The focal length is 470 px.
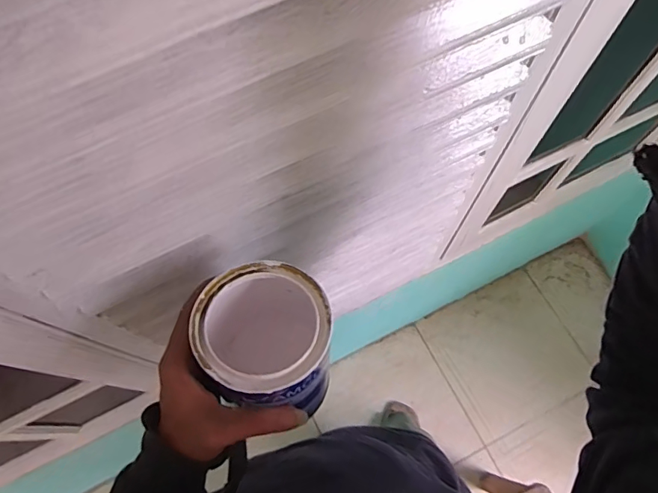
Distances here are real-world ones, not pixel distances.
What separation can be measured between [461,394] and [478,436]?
122 mm

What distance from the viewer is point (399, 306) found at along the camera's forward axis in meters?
1.366

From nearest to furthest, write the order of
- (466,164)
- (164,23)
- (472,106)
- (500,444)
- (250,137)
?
(164,23) < (250,137) < (472,106) < (466,164) < (500,444)

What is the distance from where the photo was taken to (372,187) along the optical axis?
448 mm

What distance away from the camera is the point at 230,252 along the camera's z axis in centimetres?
41.6

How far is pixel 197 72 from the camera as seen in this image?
0.789 feet

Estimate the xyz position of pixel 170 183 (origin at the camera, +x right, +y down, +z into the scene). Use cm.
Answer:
(-10.0, -4.0, 29.9)

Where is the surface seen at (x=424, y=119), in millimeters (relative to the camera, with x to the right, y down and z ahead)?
(77, -102, 382)

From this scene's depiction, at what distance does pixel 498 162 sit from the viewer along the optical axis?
22.02 inches

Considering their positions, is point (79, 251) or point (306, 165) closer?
point (79, 251)

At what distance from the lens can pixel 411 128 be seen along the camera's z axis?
0.384 m

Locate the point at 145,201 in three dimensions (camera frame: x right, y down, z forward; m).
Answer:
(-0.118, -0.029, 0.303)

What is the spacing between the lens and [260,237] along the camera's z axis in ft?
1.392

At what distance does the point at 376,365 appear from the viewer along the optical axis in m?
1.367

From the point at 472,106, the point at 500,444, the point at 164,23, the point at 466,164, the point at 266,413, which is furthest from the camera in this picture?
the point at 500,444

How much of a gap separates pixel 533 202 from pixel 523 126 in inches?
14.52

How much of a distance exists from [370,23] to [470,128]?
197 mm

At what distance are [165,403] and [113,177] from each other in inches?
6.93

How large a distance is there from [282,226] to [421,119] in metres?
0.152

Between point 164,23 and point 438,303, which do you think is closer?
point 164,23

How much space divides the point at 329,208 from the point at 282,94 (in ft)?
0.567

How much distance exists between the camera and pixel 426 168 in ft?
1.535
